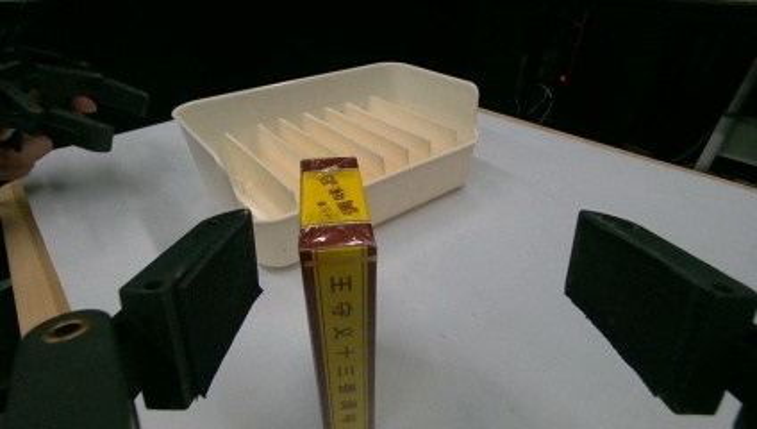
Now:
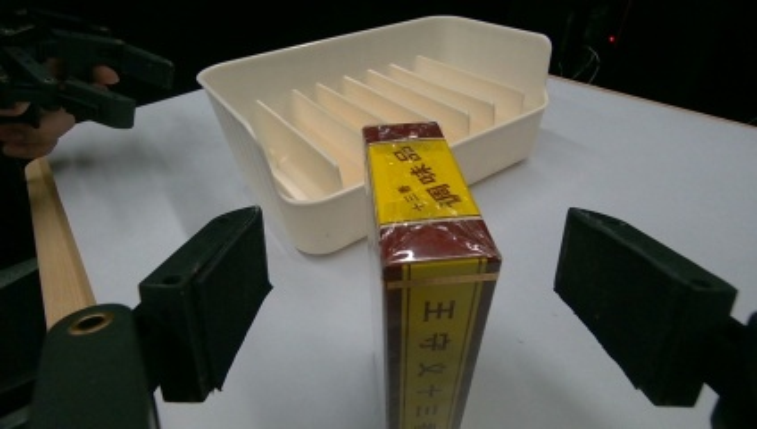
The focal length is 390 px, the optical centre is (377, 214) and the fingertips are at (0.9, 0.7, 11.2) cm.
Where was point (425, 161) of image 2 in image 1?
[340, 185]
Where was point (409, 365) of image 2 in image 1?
[327, 329]
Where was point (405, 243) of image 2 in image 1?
[315, 236]
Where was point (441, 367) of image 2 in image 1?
[350, 331]
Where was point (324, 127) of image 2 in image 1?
[284, 158]
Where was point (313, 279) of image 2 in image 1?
[271, 289]
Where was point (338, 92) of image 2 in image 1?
[298, 127]
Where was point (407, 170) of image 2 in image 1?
[327, 191]
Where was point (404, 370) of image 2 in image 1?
[323, 334]
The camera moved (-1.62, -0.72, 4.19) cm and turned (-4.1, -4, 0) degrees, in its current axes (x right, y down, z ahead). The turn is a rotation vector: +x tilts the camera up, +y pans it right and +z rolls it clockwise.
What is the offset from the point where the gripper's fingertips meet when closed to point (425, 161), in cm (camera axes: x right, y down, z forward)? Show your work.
Match in image 1: (340, 185)
Lens distortion: small
Corrected for the turn = (340, 185) rotated by (4.1, 4, 0) degrees = (367, 157)
Shift in x = 367 - 425 = -58 px
Pixels from centre = 367 - 377 = -10 px
Depth = (focal length * move right - pixels from centre * move ahead) / shift = (390 * (-1.62) - (-10) * 4.19) / (-58) = (-631.8 - (-41.9)) / (-58) = -589.9 / (-58) = 10.2 cm
Right of the camera = (x - centre x) * depth / focal length = (425 - 377) * 10.2 / 390 = 1.3 cm
Down from the camera = (y - centre y) * depth / focal length = (161 - 214) * 10.2 / 390 = -1.4 cm
From the fingertips = (right, down, depth) - fingertips = (1.3, -1.4, 10.2) - (0.9, 0.7, 11.2) = (0.4, -2.1, -1.0) cm
Between the fingers? no
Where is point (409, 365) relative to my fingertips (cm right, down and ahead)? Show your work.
Match in image 1: (327, 329)
Lens distortion: small
Corrected for the turn = (327, 329) rotated by (4.1, 4, 0) degrees = (355, 299)
Shift in y = 299 - 365 = -66 px
Pixels from centre = 299 - 214 = 85 px
Depth = (focal length * move down - pixels from centre * move ahead) / shift = (390 * (-0.72) - 85 * 4.19) / (-66) = (-280.8 - 356.15) / (-66) = -636.95 / (-66) = 9.7 cm
Right of the camera = (x - centre x) * depth / focal length = (409 - 377) * 9.7 / 390 = 0.8 cm
Down from the camera = (y - centre y) * depth / focal length = (365 - 214) * 9.7 / 390 = 3.8 cm
From the fingertips = (right, down, depth) - fingertips = (0.8, 3.8, 9.7) - (0.9, 0.7, 11.2) = (-0.1, 3.1, -1.5) cm
Between the fingers? no
